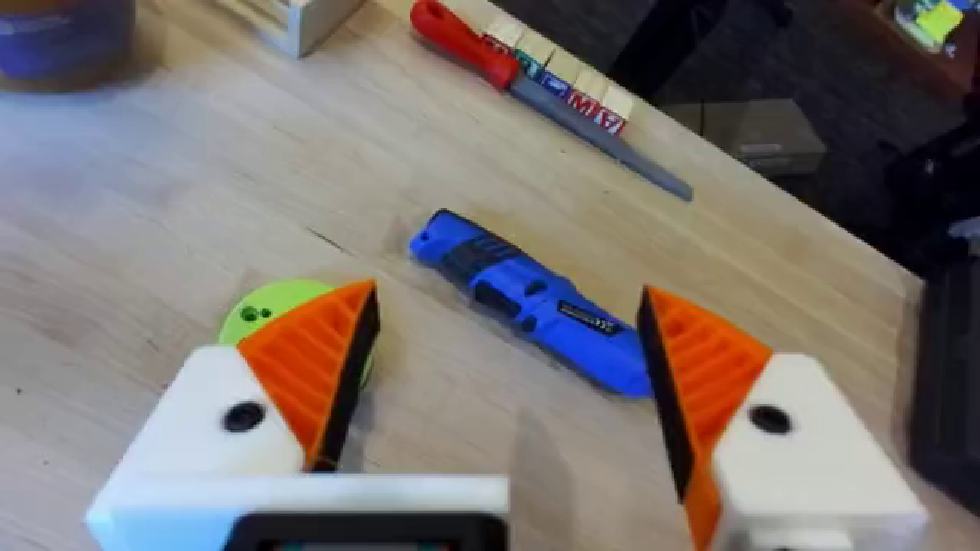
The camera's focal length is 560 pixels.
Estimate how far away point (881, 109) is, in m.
2.53
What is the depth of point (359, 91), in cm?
45.7
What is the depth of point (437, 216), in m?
0.40
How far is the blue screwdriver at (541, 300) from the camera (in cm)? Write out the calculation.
Actual size ≈ 5.4 cm
Edges: (519, 335), (558, 275)
Size in pixels = √((558 - 519)² + (335 - 275)²) = 72 px
Depth = focal length × actual size / size in pixels = 560 × 5.4 / 72 = 42.0 cm
